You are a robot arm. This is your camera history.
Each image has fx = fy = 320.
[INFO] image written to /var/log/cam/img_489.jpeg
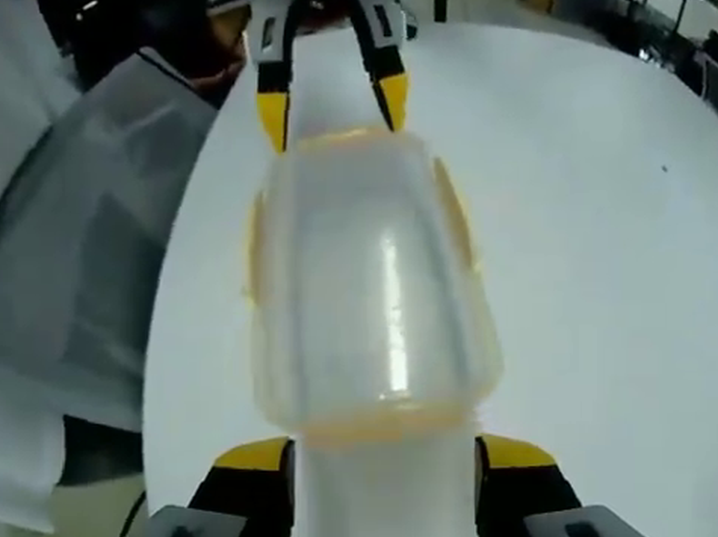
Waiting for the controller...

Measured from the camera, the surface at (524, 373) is 18.0 cm away.
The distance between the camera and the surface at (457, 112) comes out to 32.6 cm.
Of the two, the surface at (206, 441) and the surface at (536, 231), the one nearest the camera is the surface at (206, 441).
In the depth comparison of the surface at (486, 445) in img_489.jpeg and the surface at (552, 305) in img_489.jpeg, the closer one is the surface at (486, 445) in img_489.jpeg.
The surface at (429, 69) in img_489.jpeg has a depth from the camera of 39.2 cm.
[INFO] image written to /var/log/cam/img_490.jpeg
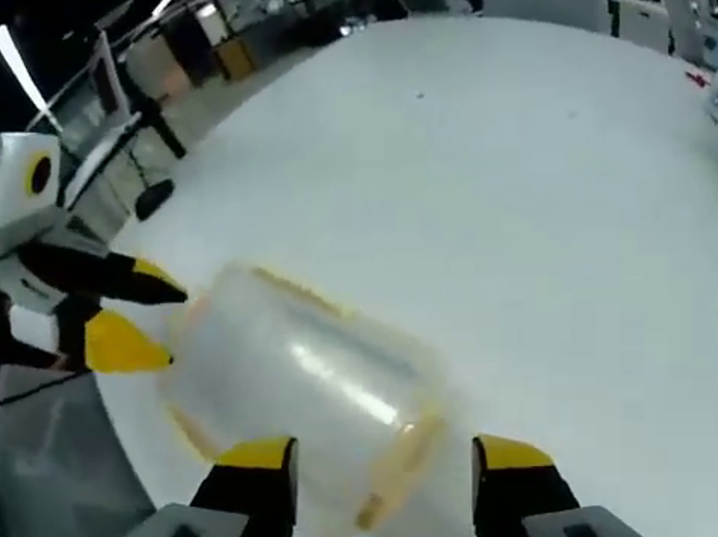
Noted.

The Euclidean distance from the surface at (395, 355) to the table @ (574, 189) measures 22.3 cm.
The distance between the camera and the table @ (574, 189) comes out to 24.2 cm.
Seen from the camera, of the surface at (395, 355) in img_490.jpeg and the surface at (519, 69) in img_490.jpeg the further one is the surface at (519, 69) in img_490.jpeg.
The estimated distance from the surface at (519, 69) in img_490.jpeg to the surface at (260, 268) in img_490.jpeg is 49.7 cm.
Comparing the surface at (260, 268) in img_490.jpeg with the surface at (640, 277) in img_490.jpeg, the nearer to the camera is the surface at (640, 277) in img_490.jpeg.
